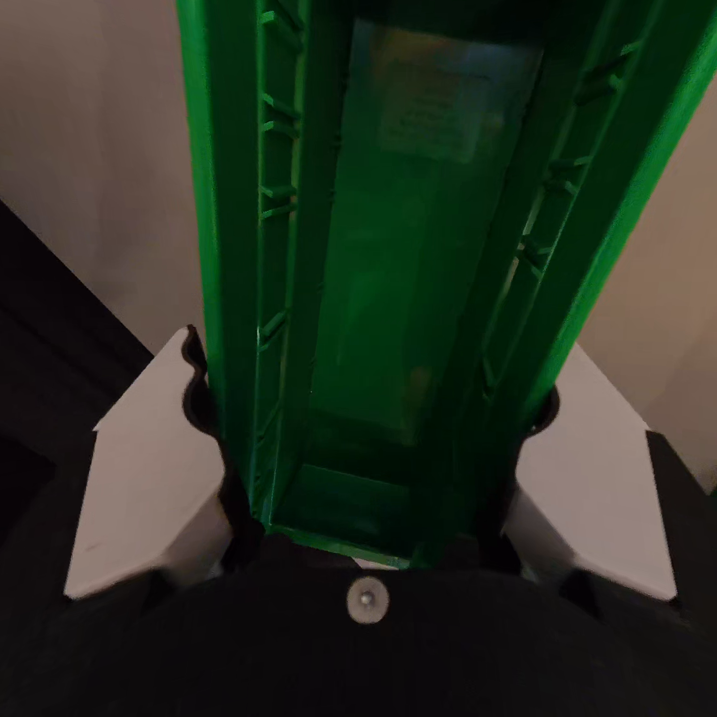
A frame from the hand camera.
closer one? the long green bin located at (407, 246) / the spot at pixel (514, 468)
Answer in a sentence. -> I'd say the spot at pixel (514, 468).
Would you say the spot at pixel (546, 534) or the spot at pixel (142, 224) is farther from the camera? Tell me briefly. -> Probably the spot at pixel (142, 224).
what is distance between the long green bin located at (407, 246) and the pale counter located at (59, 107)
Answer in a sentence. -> They're about 7.3 inches apart.
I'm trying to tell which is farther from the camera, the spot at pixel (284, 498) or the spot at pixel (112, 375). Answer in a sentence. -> My answer is the spot at pixel (112, 375).
